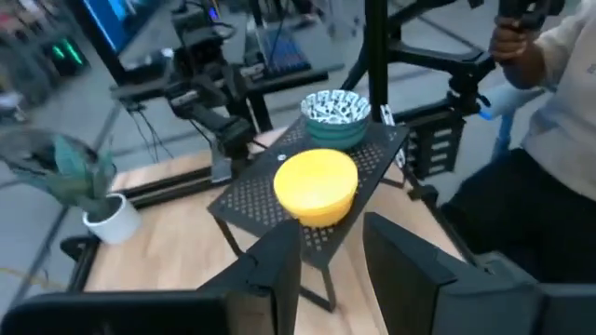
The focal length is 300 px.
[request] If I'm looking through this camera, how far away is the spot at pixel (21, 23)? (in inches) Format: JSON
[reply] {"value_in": 136.9}
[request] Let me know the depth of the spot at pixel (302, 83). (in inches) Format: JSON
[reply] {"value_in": 39.8}
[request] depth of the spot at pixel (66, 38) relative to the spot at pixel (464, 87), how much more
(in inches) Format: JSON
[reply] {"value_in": 119.1}
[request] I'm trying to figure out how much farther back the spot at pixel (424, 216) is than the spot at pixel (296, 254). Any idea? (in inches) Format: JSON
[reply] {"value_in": 20.3}
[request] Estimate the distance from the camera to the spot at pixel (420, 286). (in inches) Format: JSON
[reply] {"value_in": 2.5}
